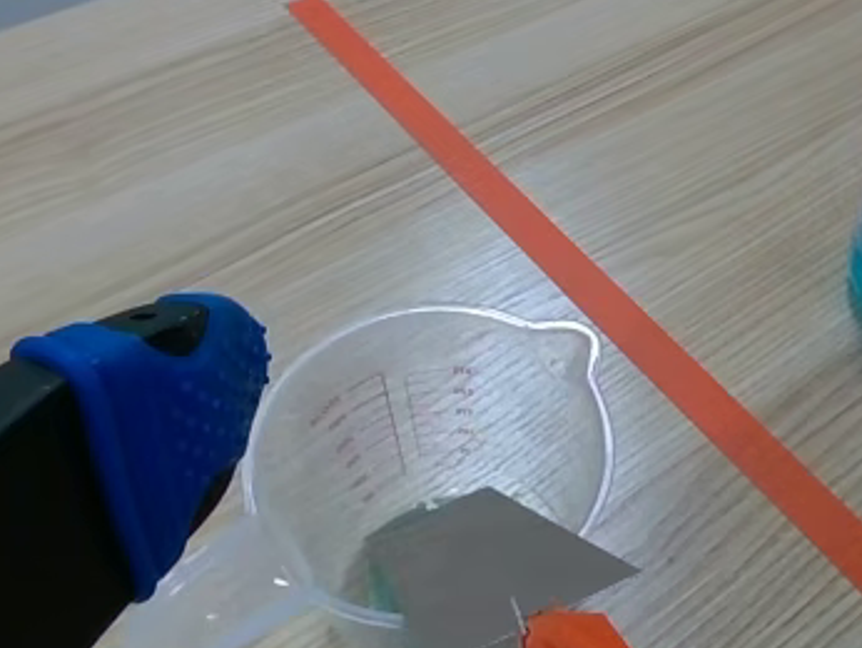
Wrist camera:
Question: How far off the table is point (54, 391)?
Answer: 0.237 m

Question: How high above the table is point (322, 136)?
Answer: 0.000 m

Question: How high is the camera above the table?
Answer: 0.306 m

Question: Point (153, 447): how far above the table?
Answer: 0.224 m

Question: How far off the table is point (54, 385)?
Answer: 0.236 m

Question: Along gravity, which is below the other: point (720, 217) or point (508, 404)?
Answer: Point (720, 217)

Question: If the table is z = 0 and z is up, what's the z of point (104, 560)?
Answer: 0.220 m

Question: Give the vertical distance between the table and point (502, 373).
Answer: 0.067 m

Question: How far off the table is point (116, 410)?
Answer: 0.231 m

